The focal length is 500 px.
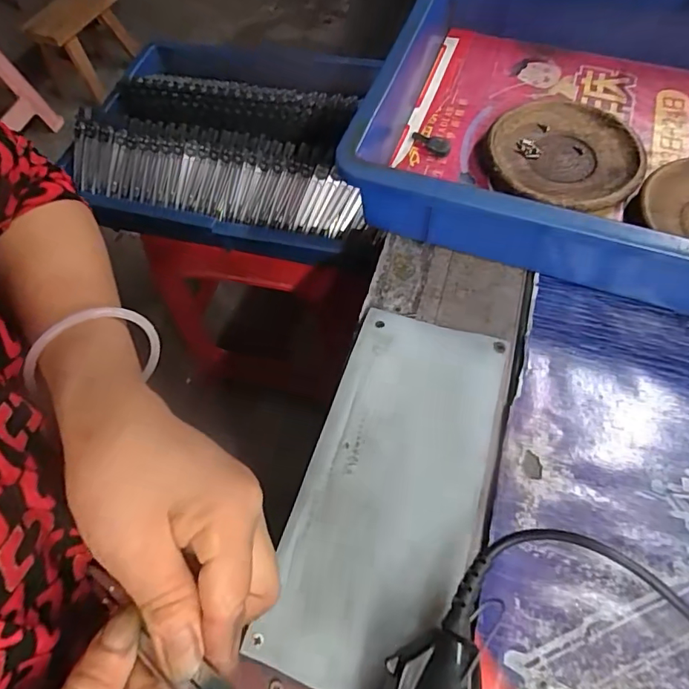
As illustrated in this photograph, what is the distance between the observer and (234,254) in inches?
22.83

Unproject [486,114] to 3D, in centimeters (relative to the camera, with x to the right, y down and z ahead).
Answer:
(12.3, -20.1, 40.5)

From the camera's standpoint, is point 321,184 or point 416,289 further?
point 321,184

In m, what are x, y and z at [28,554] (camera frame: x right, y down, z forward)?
(-0.127, 0.080, 0.218)

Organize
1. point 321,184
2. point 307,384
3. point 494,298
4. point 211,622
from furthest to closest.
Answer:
1. point 307,384
2. point 321,184
3. point 494,298
4. point 211,622

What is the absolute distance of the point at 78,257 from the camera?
29.2 cm

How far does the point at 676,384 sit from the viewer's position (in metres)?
0.32

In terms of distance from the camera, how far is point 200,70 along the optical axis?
0.64 m

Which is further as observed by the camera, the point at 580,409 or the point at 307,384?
the point at 307,384

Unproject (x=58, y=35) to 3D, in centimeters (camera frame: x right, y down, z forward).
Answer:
(-69.3, -75.3, 109.1)

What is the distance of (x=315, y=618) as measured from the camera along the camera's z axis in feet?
0.90

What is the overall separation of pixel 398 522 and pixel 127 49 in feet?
4.95

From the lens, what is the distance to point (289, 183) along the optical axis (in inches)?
19.99

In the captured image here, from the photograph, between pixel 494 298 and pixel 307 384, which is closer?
pixel 494 298

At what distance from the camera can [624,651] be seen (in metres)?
0.27

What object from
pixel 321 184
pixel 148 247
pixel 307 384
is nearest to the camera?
pixel 321 184

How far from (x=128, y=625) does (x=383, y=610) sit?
0.385ft

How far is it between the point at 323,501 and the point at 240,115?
484 mm

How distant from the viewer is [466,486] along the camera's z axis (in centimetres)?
29.9

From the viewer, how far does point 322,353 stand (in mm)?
1007

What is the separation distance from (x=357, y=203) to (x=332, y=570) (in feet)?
1.12

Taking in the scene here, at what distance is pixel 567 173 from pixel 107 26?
4.648 feet

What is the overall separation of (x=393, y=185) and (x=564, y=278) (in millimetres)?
138
